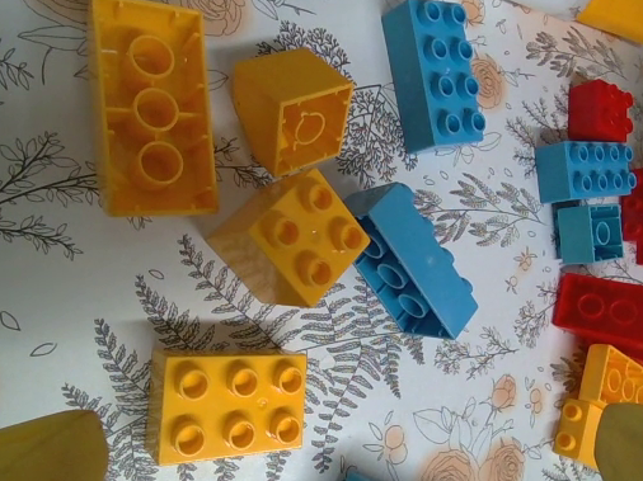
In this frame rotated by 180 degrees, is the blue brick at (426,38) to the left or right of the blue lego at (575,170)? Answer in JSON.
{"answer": "right"}
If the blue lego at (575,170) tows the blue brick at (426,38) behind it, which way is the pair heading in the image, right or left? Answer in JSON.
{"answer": "right"}
